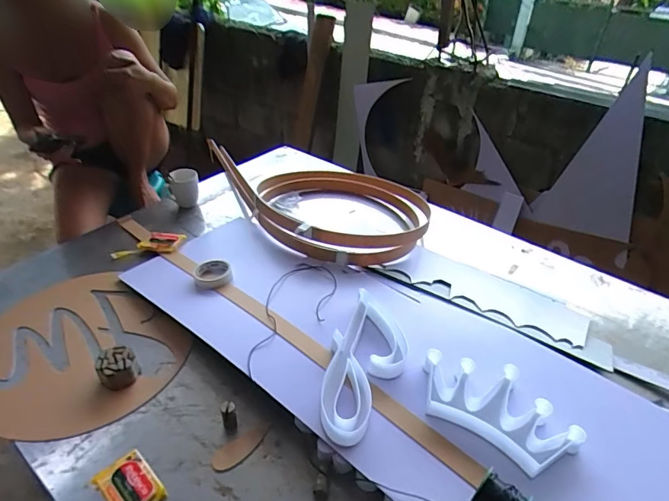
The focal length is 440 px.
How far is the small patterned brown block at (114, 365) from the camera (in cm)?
87.3
